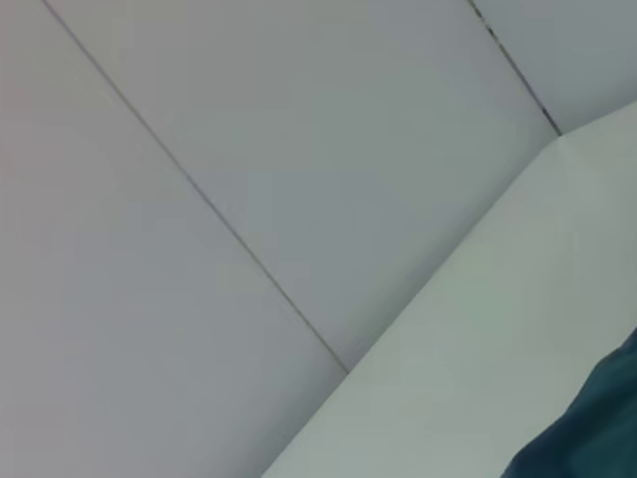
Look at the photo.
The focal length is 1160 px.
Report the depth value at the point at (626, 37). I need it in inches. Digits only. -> 44
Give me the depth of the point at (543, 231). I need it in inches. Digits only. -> 40
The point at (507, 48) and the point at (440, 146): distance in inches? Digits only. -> 5
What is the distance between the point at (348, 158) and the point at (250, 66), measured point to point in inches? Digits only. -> 5
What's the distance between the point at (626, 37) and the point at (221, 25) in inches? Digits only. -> 15
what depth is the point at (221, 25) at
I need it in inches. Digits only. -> 42
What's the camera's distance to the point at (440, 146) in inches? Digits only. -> 47
